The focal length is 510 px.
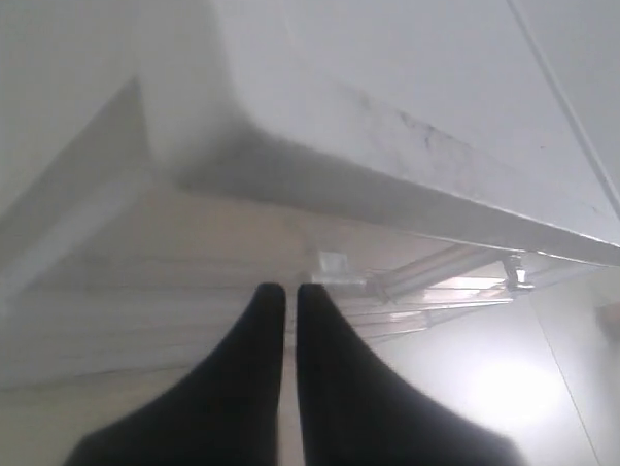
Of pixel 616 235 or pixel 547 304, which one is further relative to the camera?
pixel 547 304

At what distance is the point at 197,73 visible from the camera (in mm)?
80

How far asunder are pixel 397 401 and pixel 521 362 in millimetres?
731

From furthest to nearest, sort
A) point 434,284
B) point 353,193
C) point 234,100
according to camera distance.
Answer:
point 434,284, point 353,193, point 234,100

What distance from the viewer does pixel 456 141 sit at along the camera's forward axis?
0.479 ft

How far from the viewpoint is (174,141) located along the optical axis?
0.267 ft

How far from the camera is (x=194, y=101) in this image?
8.0 centimetres

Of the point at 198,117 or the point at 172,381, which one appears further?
the point at 172,381

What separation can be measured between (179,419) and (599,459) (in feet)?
2.966

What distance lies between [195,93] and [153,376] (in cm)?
27.3

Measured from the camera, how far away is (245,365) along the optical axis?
8.0 cm

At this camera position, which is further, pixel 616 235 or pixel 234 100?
pixel 616 235

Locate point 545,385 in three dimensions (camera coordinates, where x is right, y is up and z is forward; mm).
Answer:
(339, -218, 752)

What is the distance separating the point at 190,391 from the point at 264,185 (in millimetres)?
39

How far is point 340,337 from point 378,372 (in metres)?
0.013

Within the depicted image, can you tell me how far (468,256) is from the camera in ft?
0.822

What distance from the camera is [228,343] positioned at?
8.7cm

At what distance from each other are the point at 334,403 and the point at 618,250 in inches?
9.99

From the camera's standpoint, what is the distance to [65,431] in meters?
0.272

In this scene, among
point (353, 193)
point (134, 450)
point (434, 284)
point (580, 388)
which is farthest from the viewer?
point (580, 388)

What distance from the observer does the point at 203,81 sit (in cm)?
8.0

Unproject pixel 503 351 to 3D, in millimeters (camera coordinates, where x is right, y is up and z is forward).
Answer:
(259, -158, 698)

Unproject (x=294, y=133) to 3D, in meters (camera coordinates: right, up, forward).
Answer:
(-0.003, 0.017, 0.087)
